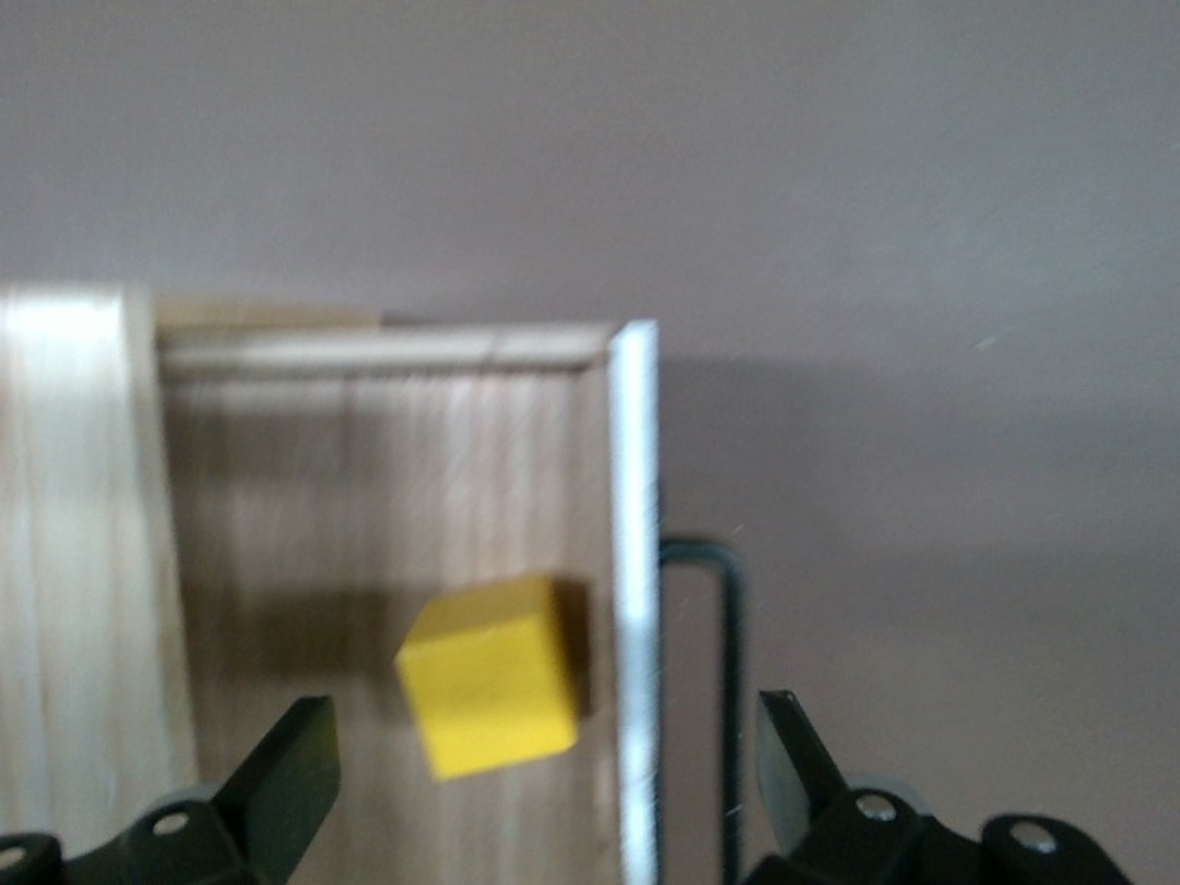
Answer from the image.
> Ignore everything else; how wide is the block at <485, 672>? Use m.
0.052
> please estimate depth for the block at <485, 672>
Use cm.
22.1
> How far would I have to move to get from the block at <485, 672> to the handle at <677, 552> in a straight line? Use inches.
2.9
